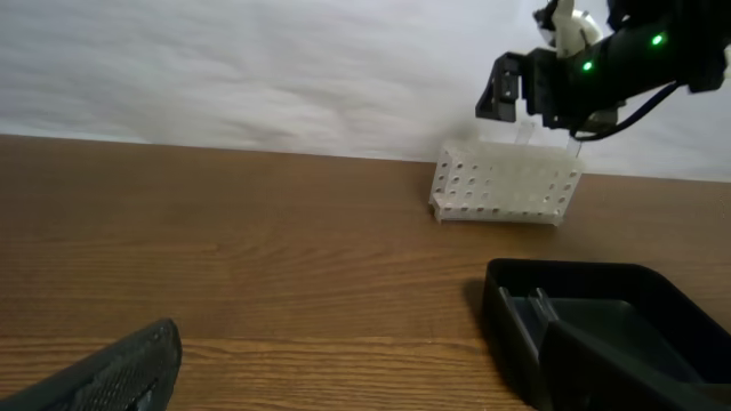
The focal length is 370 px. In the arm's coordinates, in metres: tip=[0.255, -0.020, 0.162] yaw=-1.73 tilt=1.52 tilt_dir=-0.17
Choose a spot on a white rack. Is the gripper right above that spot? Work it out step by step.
White rack: at (509, 182)
Where the gripper would land: below the picture
Gap right in the picture ~ 0.197 m
Gap up in the picture ~ 0.367 m
Picture right, in the arm's axes = (cos(yaw), sin(yaw)) = (cos(-1.73), sin(-1.73)) = (-0.159, -0.987)
Picture up, in the arm's axes = (-sin(yaw), cos(yaw)) = (0.987, -0.159)
Move = gap right * picture right + gap up * picture up = 0.197 * (-0.159, -0.987) + 0.367 * (0.987, -0.159) = (0.331, -0.253) m
Goal = tip + move = (0.255, -0.020) + (0.331, -0.253) = (0.586, -0.273) m
Distance to move = sqrt(0.331**2 + (-0.253)**2) = 0.417 m
Lined up (within 0.02 m)? 0.417 >= 0.02, so no
